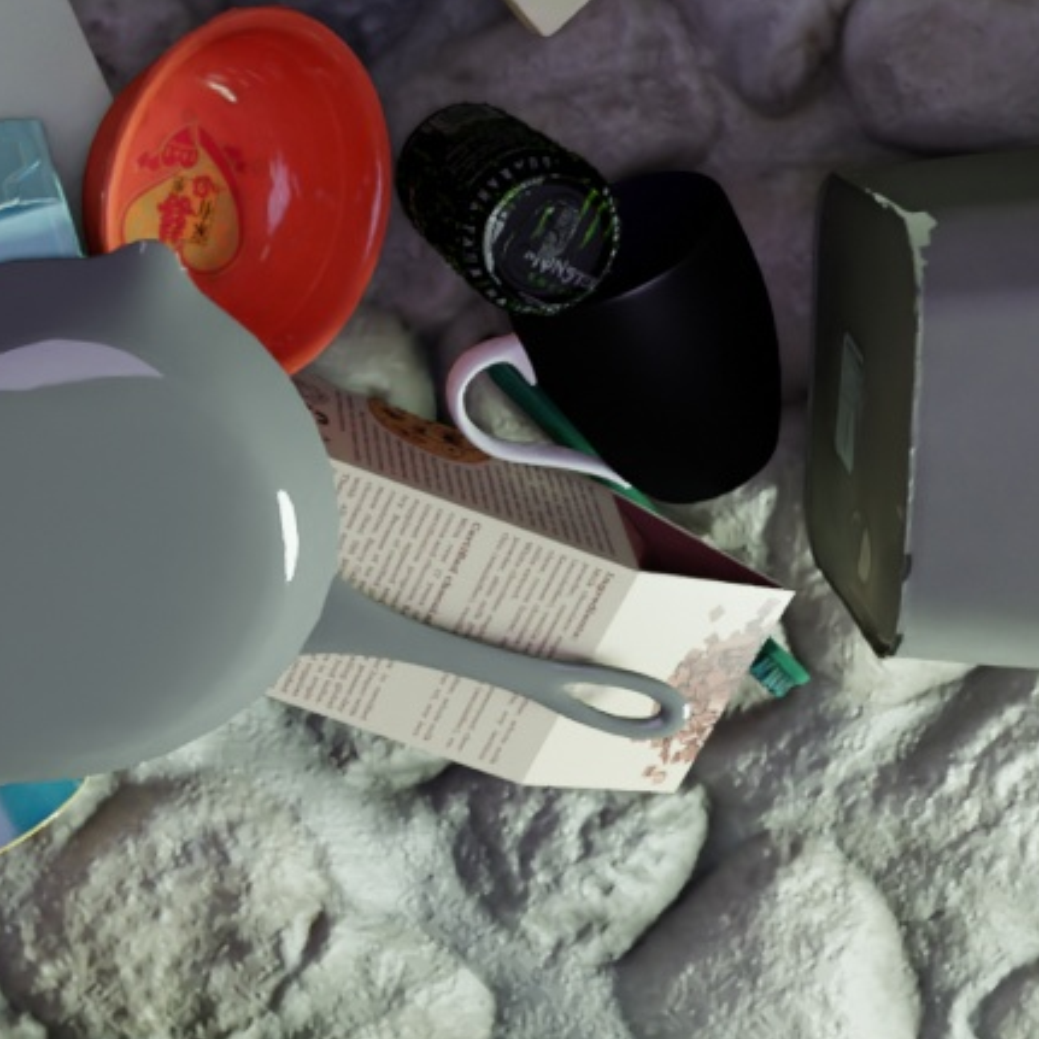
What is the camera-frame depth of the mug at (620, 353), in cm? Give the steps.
Edge pixels: (445, 380), (780, 378)
Physical span across the line of sight ~ 12.0 cm
Apparent span = sqrt((780 - 445)**2 + (380 - 378)**2) = 335 px
Focal length ~ 2210 px
Distance = focal length * physical span / apparent span = 2210 * 12.0 / 335 = 79.2 cm
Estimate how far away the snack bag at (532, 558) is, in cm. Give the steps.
Edge pixels: (318, 425), (792, 599)
Physical span across the line of sight ~ 18.5 cm
Apparent span = sqrt((792 - 318)**2 + (599 - 425)**2) = 505 px
Distance = focal length * physical span / apparent span = 2210 * 18.5 / 505 = 81.0 cm
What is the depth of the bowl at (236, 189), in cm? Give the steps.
Edge pixels: (111, 104), (376, 269)
Physical span across the line of sight ~ 10.7 cm
Apparent span = sqrt((376 - 111)**2 + (269 - 104)**2) = 312 px
Distance = focal length * physical span / apparent span = 2210 * 10.7 / 312 = 75.8 cm
